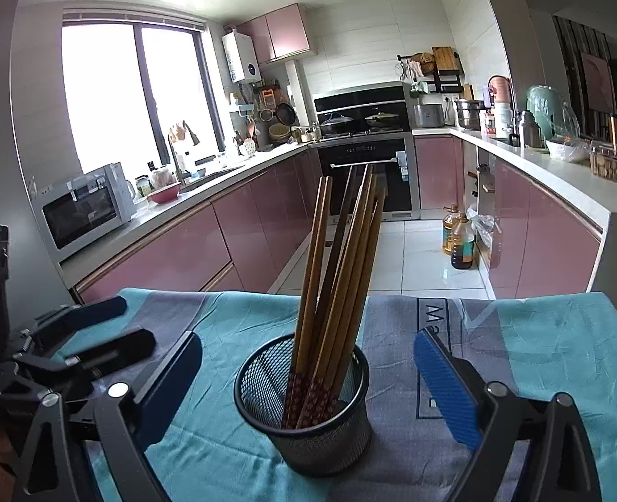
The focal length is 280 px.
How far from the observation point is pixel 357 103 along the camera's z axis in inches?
86.81

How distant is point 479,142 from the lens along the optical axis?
3.471 ft

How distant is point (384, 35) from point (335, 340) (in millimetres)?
2759

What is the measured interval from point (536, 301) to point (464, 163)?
67.56 inches

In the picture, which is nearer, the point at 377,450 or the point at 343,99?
the point at 377,450

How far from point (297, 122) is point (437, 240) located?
5.724 ft

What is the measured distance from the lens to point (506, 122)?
1.075m

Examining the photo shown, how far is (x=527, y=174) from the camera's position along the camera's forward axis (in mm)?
603

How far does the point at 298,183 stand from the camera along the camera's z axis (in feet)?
6.873

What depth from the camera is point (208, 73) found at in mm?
1880

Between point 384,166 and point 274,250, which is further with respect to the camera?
point 384,166

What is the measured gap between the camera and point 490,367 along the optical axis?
202 mm

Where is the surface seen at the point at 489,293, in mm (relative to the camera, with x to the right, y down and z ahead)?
(916, 209, 1152)

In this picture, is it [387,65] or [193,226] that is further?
[387,65]

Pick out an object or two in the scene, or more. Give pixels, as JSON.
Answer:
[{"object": "cluttered counter", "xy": [572, 168]}, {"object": "black mesh cup", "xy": [328, 447]}, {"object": "oven", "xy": [382, 179]}]

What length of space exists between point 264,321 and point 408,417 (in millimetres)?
221

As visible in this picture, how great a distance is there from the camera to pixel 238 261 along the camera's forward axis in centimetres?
130.8

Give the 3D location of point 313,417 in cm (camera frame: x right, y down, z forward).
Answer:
(0.3, 11.1, 15.9)
